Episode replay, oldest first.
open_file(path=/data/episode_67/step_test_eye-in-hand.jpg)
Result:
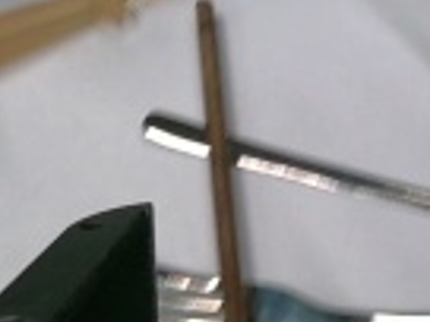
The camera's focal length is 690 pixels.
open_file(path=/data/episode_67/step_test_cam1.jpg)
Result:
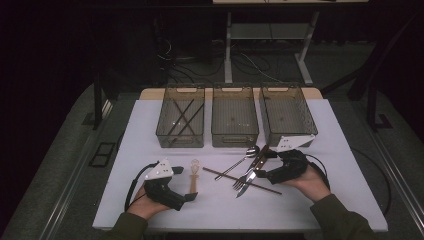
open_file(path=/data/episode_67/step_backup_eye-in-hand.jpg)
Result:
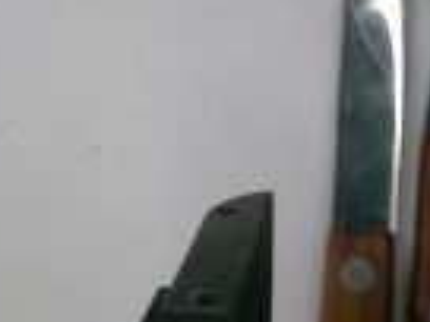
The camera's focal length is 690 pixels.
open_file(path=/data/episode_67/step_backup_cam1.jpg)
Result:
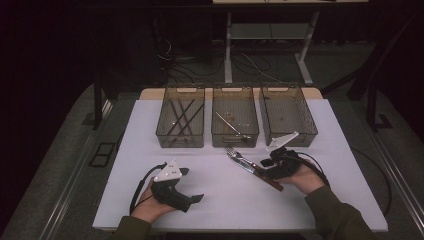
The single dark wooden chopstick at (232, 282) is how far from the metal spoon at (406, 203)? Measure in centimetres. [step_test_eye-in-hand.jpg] 5.5 cm
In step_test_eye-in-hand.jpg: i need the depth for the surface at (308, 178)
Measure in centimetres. 20.6 cm
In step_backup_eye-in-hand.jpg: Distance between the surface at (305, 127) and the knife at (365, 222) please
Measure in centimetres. 2.7 cm
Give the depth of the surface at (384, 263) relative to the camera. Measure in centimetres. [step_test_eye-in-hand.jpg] 18.3 cm
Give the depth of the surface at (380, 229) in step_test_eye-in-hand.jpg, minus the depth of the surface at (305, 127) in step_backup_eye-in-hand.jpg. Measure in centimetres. 4.1 cm
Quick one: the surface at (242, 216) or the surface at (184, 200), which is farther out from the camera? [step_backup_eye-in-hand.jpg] the surface at (184, 200)
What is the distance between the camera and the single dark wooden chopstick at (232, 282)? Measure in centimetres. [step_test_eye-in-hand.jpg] 18.6 cm
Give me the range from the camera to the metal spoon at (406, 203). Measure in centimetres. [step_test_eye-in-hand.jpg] 19.3 cm
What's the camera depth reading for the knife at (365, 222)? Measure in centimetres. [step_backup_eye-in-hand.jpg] 13.3 cm
